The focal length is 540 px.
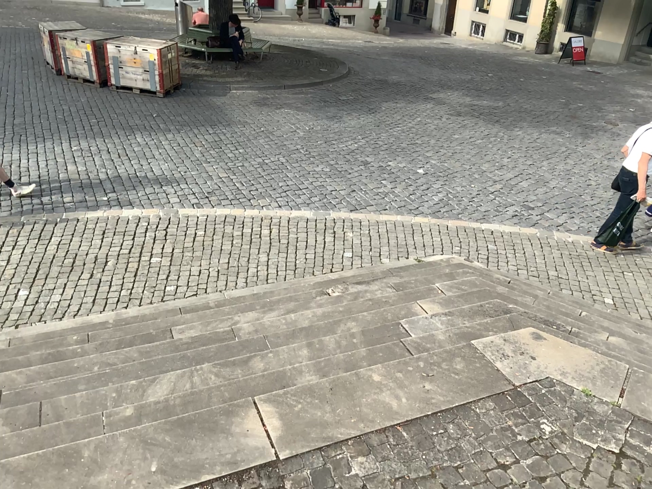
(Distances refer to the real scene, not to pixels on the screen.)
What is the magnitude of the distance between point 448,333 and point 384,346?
362 millimetres

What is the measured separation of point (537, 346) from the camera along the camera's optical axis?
2.84 meters

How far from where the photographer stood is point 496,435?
7.51 feet

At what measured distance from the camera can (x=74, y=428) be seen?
7.48 feet

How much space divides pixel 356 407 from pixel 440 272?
2.57 m

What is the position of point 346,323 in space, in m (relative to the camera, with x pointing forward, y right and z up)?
(3.48, 0.17, -0.50)

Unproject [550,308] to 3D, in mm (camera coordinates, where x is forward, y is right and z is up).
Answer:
(3572, 1511, -417)

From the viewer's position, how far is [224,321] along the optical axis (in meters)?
3.90

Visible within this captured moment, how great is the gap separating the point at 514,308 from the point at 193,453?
7.34 ft

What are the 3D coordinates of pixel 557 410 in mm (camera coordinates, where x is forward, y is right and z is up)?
(2438, 1066, -742)

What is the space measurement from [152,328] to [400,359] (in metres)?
1.94

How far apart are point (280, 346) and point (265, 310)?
37.3 inches

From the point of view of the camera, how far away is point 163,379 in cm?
276

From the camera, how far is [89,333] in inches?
154

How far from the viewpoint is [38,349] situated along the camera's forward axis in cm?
363

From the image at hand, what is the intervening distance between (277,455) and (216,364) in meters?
0.94

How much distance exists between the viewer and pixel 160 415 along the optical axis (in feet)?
7.72

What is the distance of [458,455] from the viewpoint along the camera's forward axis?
2.18 m
